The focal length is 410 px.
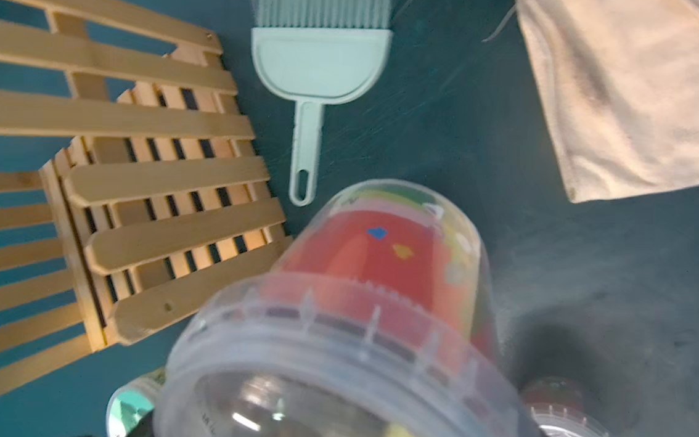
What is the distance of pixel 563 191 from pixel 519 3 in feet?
0.371

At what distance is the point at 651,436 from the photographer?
273 millimetres

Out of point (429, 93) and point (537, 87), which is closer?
point (537, 87)

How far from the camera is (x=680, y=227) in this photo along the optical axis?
0.829 ft

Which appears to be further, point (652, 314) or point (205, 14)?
point (205, 14)

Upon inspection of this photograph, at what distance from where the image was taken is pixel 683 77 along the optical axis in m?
0.235

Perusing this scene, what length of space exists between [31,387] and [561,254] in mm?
675

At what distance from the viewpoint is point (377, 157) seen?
0.319m

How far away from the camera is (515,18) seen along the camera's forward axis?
0.270 metres

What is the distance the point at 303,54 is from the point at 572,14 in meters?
0.185

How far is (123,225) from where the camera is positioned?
227 millimetres

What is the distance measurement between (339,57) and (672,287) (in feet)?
0.835

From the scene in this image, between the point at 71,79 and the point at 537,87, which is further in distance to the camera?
the point at 537,87

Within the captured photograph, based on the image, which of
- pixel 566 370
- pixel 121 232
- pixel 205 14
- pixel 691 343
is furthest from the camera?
pixel 205 14

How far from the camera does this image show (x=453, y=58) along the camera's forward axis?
28.8 centimetres

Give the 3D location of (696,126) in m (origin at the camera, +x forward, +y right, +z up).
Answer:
(0.237, 0.187, 0.047)

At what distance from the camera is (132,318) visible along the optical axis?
21.1 cm

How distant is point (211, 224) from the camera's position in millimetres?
277

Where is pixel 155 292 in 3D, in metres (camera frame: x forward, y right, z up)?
(0.229, -0.110, -0.038)

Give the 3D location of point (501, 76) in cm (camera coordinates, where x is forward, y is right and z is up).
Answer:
(27.8, 9.9, 8.8)

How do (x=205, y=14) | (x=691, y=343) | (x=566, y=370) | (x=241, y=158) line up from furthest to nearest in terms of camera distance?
(x=205, y=14), (x=241, y=158), (x=566, y=370), (x=691, y=343)

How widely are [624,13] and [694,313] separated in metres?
0.164

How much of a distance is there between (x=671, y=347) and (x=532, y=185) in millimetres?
116
